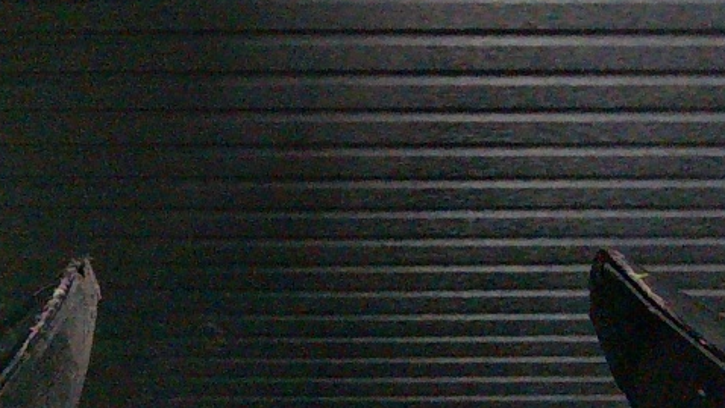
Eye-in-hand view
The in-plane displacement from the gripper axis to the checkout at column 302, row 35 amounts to 0.2cm right and 4.6cm down.
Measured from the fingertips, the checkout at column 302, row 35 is 23.4cm away.
